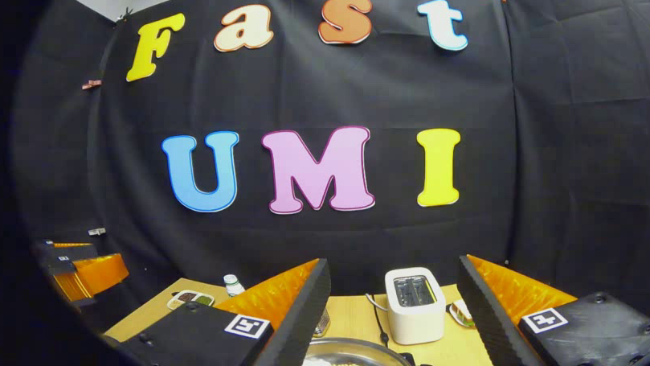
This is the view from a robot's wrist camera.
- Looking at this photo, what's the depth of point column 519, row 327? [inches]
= 2.2
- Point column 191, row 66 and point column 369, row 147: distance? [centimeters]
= 78.7
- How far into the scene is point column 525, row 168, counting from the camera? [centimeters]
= 77.9
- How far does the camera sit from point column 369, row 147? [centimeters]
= 86.7
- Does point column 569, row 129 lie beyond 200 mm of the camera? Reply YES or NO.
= YES.
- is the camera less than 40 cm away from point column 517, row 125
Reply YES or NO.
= NO.
